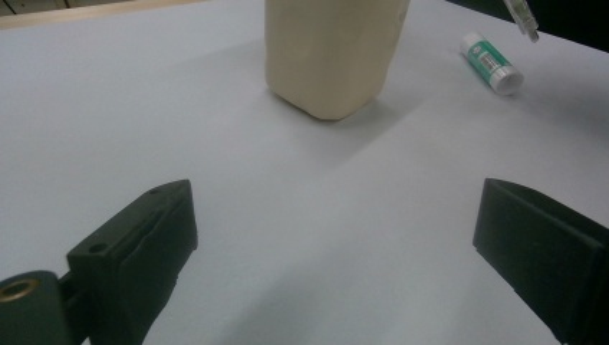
Where along the depth axis is the cup, counting from the camera in inches? Roughly is fine. -> 8 inches.
The spot at column 184, row 286 is how far from the camera in inches? Roughly is fine. -> 6 inches.
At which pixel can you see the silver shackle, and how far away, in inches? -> No silver shackle in this image.
